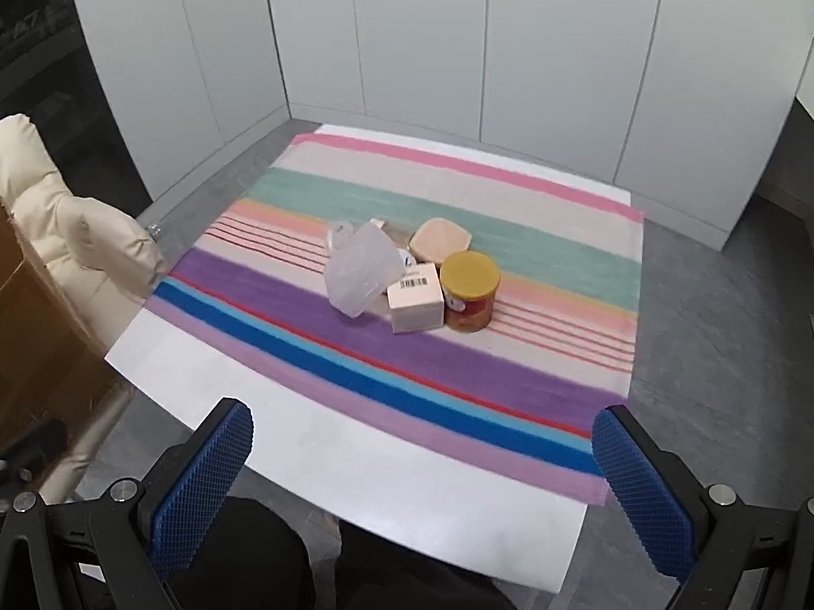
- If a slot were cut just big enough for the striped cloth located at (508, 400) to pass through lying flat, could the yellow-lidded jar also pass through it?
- Yes.
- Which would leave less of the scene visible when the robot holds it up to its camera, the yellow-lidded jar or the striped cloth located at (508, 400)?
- The striped cloth.
